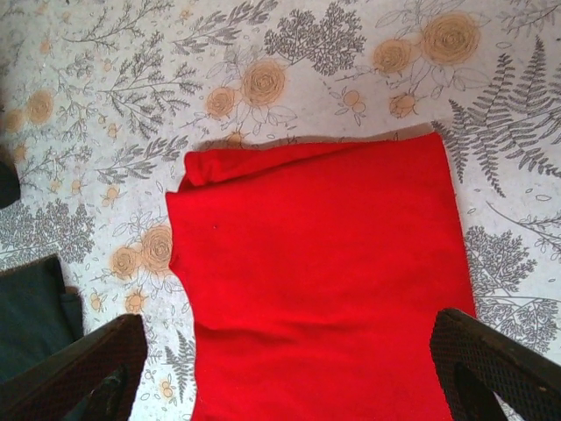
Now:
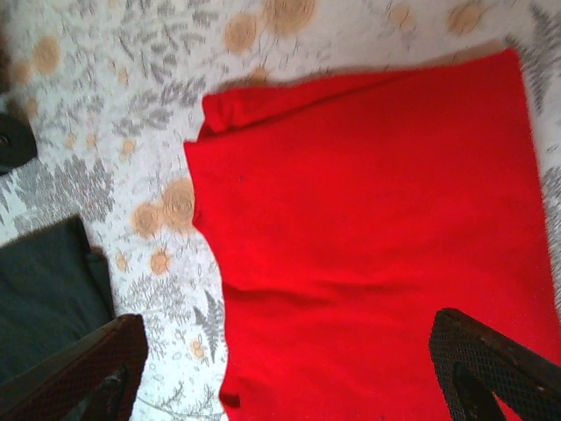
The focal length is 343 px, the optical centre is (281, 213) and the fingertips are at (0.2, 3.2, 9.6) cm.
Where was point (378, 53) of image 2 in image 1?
[335, 126]
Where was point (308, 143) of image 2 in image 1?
[276, 199]
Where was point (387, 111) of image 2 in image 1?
[342, 176]
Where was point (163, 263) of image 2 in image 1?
[138, 304]
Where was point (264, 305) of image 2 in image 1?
[233, 344]
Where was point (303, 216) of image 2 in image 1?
[270, 262]
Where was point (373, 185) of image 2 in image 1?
[330, 237]
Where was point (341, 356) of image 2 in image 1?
[301, 391]
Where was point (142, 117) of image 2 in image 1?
[127, 167]
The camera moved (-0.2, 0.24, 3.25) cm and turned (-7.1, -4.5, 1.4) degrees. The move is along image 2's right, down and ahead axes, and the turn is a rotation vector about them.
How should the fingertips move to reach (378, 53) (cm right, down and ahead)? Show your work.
Match in image 1: (335, 126)
Lens distortion: small, but there's too little parallax to triangulate reliably
Depth ~ 22.0 cm
Right of the camera ~ 6.3 cm
Down from the camera ~ -10.4 cm
From the fingertips = (right, down, depth) - fingertips = (6.3, -10.4, 22.0) - (0.2, 3.2, 9.6) = (6.1, -13.6, 12.4) cm
If I closed now, would that point be between the fingertips? no
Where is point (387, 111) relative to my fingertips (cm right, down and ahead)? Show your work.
Match in image 1: (342, 176)
Lens distortion: small
Corrected for the turn = (342, 176) rotated by (7.1, 4.5, -1.4) degrees = (370, 129)
Disparity in y = 129 - 111 = 18 px
Pixels from centre = 129 - 213 = -84 px
Depth = (focal length * move down - pixels from centre * move ahead) / disparity = (343 * 0.24 - (-84) * 3.25) / 18 = (82.32 - (-273)) / 18 = 355.32 / 18 = 19.7 cm
Right of the camera = (x - centre x) * depth / focal length = (387 - 281) * 19.7 / 343 = 6.1 cm
Down from the camera = (y - centre y) * depth / focal length = (111 - 213) * 19.7 / 343 = -5.9 cm
From the fingertips = (right, down, depth) - fingertips = (6.1, -5.9, 19.7) - (0.2, 3.2, 9.6) = (5.9, -9.1, 10.1) cm
If I closed now, would that point be between the fingertips? no
